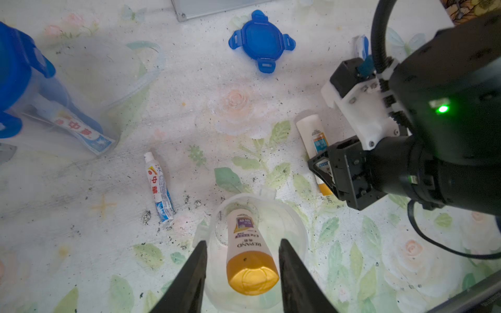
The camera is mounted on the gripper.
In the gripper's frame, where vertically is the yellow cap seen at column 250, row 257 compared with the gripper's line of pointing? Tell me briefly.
Should be 1.8 inches down.
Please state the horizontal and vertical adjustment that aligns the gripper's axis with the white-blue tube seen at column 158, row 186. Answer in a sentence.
It's 4.6 inches left and 2.4 inches down.
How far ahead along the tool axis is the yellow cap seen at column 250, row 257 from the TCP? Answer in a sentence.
It's 1.1 inches.
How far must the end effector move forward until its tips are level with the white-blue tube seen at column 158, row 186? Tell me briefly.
Approximately 5.2 inches.
